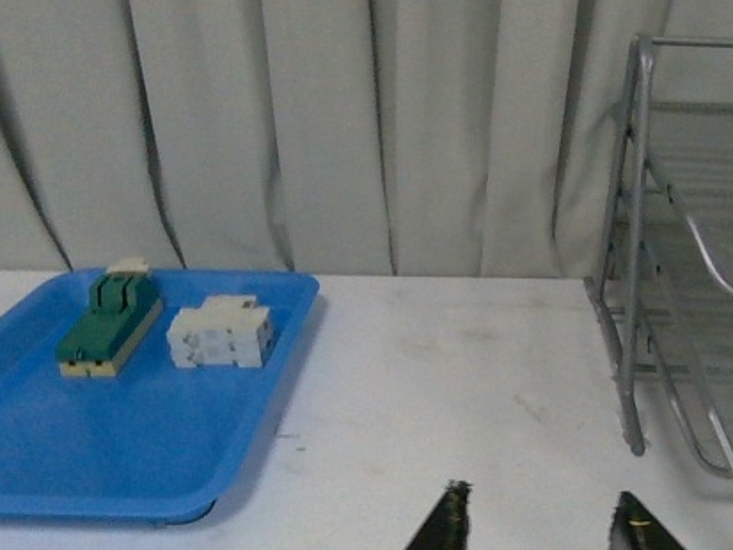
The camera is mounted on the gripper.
Width-wise, the white block at 219,332 comes in at 8cm.
A string stretched from the green-and-cream block at 107,325 to the blue tray at 93,400 would measure 7cm.
The green-and-cream block at 107,325 lies at roughly 59cm from the camera.
The physical width of the green-and-cream block at 107,325 comes out to 6cm.
